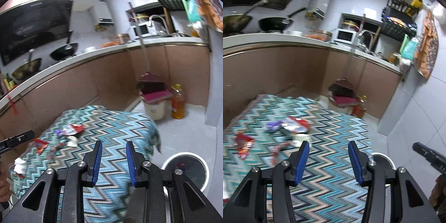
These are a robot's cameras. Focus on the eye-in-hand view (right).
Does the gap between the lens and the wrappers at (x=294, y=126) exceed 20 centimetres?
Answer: Yes
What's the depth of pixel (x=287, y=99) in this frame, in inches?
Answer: 18.6 inches.
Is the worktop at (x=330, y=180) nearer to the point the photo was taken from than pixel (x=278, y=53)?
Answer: Yes
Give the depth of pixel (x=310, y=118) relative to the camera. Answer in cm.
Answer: Maybe 42.7 centimetres.
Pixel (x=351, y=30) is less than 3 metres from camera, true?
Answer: Yes
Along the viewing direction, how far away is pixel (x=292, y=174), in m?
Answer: About 0.064 metres from the camera.
